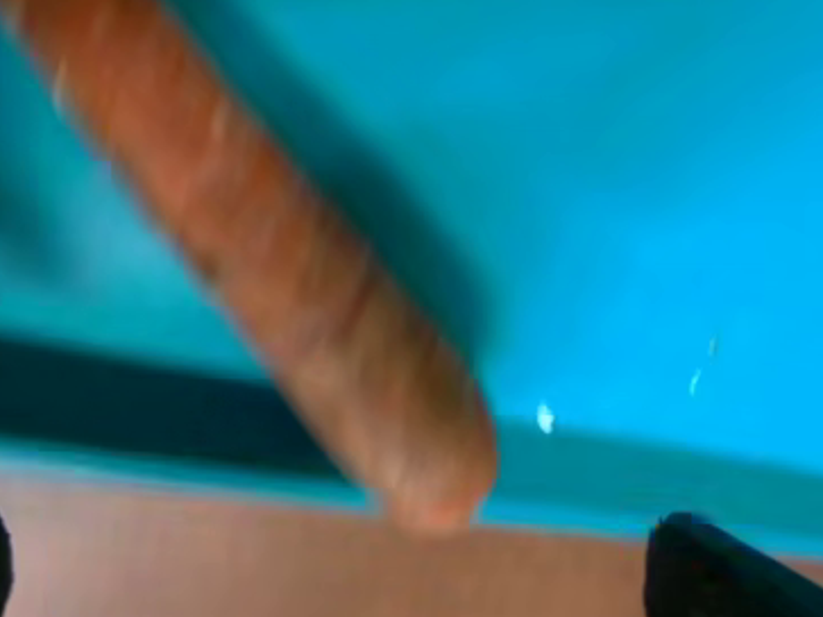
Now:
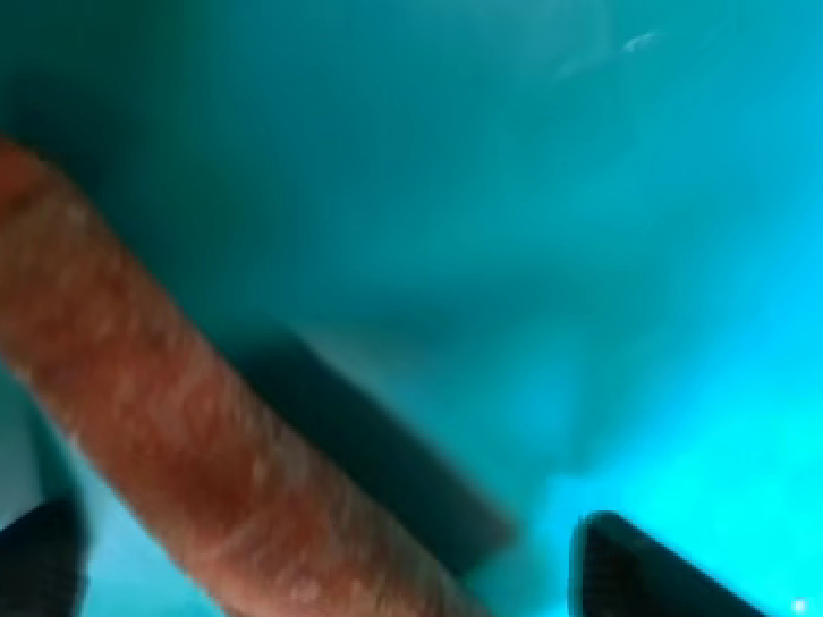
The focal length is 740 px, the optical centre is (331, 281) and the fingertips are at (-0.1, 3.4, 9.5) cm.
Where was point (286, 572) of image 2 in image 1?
[246, 213]
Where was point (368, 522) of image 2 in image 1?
[315, 193]
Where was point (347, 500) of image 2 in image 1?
[297, 171]
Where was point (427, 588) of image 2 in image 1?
[366, 263]
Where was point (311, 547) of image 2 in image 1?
[264, 197]
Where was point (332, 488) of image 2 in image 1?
[283, 158]
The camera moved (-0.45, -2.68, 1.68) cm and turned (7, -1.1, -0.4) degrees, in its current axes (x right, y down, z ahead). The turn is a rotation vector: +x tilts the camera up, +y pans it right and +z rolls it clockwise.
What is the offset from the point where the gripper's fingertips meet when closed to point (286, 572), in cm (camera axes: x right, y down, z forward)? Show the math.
Same point in image 1: (246, 213)
Lens distortion: small
With the camera's turn undone = (246, 213) rotated by (-7, 1.1, 0.4) degrees = (261, 303)
Shift in y = 303 - 572 = -269 px
Pixels from centre = 303 - 281 = 22 px
Depth = (focal length × move down - pixels from centre × move ahead) / shift = (740 × (-2.68) - 22 × 1.68) / (-269) = (-1983.2 - 36.96) / (-269) = -2020.16 / (-269) = 7.5 cm
Right of the camera = (x - centre x) × depth / focal length = (286 - 331) × 7.5 / 740 = -0.5 cm
Down from the camera = (y - centre y) × depth / focal length = (572 - 281) × 7.5 / 740 = 2.9 cm
Offset = (right, down, depth) - fingertips = (-0.5, 2.9, 7.5) - (-0.1, 3.4, 9.5) = (-0.4, -0.5, -2.0) cm
Would the fingertips close on that exact spot? maybe
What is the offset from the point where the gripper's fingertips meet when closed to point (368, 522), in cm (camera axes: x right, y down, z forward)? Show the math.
Same point in image 1: (315, 193)
Lens distortion: small
With the camera's turn undone = (315, 193) rotated by (-7, 1.1, 0.4) degrees = (330, 284)
Shift in y = 284 - 522 = -238 px
Pixels from centre = 284 - 281 = 3 px
Depth = (focal length × move down - pixels from centre × move ahead) / shift = (740 × (-2.68) - 3 × 1.68) / (-238) = (-1983.2 - 5.04) / (-238) = -1988.24 / (-238) = 8.4 cm
Right of the camera = (x - centre x) × depth / focal length = (368 - 331) × 8.4 / 740 = 0.4 cm
Down from the camera = (y - centre y) × depth / focal length = (522 - 281) × 8.4 / 740 = 2.7 cm
Offset = (right, down, depth) - fingertips = (0.4, 2.7, 8.4) - (-0.1, 3.4, 9.5) = (0.5, -0.7, -1.1) cm
Would the fingertips close on that exact spot? maybe
